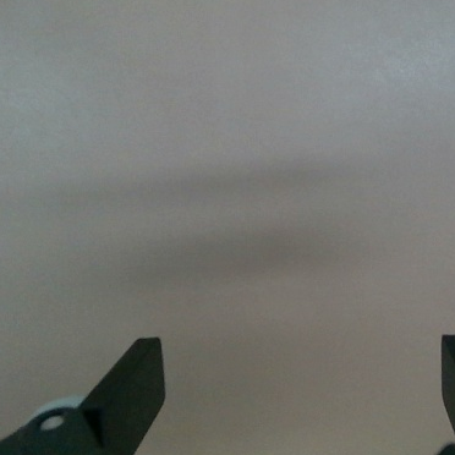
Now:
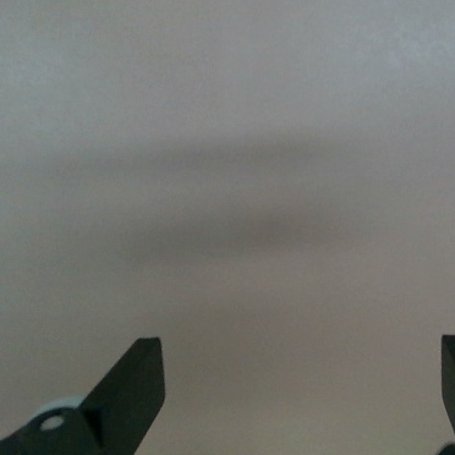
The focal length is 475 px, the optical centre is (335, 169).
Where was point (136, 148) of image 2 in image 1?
[134, 166]
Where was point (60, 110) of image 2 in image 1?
[61, 131]
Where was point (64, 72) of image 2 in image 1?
[65, 95]
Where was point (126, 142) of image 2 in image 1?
[124, 160]
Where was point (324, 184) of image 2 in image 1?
[315, 197]
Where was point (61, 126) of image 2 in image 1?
[62, 146]
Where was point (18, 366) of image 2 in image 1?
[19, 381]
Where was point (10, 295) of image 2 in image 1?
[11, 311]
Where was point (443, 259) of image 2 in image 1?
[432, 268]
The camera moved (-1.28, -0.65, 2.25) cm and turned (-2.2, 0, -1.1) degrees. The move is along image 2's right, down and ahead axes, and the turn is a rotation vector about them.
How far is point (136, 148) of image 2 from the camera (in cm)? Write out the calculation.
In image 1: (134, 166)
Lens distortion: small
Corrected for the turn = (134, 166) rotated by (2.2, 0, 1.1) degrees = (134, 144)
Disparity in y = 144 − 148 = -4 px, too small to triangulate
Depth ≈ 56.3 cm
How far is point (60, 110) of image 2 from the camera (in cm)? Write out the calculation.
In image 1: (61, 131)
Lens distortion: small
Corrected for the turn = (61, 131) rotated by (2.2, 0, 1.1) degrees = (61, 107)
Disparity in y = 107 − 110 = -3 px, too small to triangulate
Depth ≈ 55.6 cm
